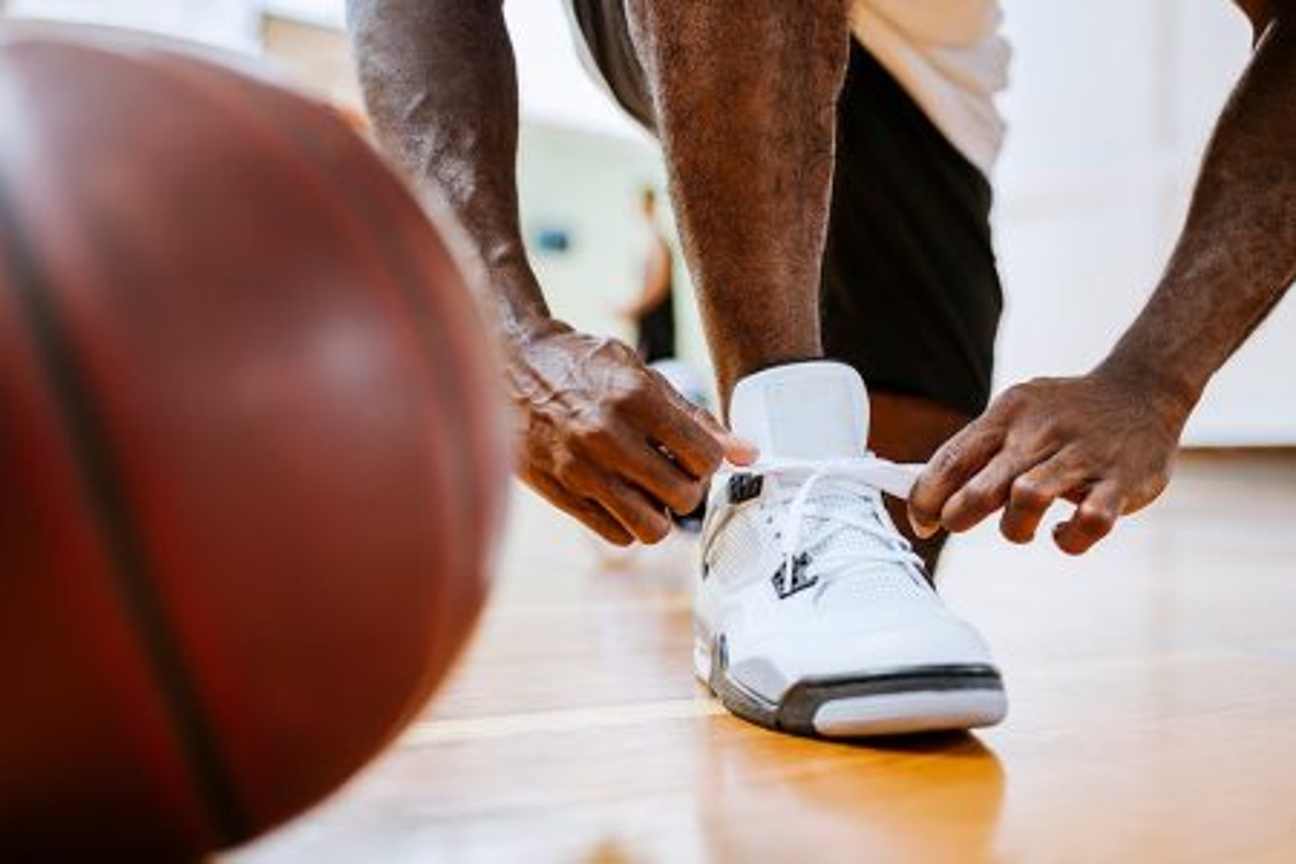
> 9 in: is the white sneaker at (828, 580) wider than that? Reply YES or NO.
NO
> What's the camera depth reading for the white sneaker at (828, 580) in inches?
43.8 in
